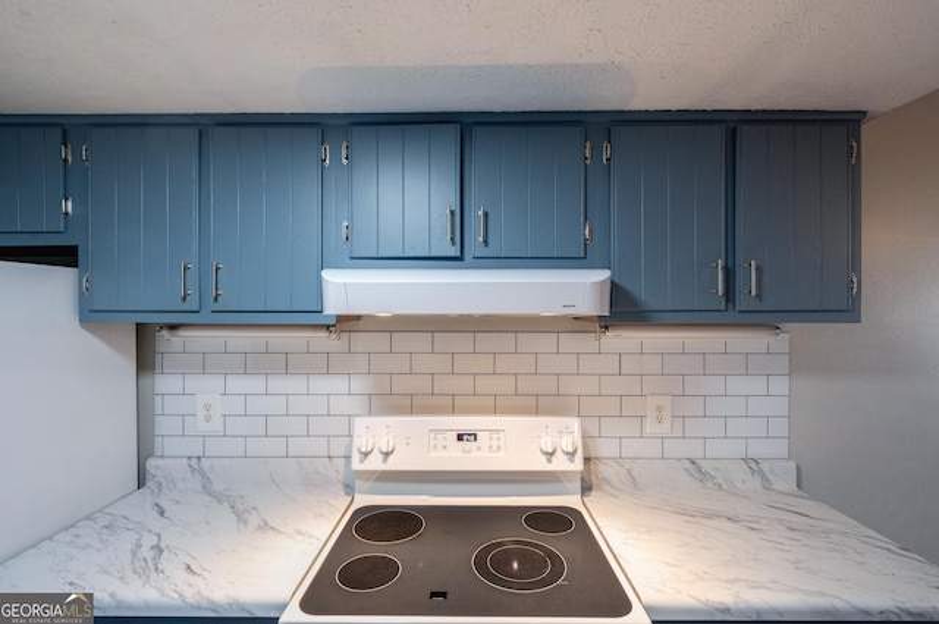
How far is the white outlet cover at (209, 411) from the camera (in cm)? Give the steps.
Edge pixels: (209, 393), (209, 434)
True size ≈ 15.4 cm
Size in pixels = 434 - 393 = 41 px
Focal length ≈ 460 px
Distance = focal length × true size / size in pixels = 460 × 15.4 / 41 = 172.8 cm
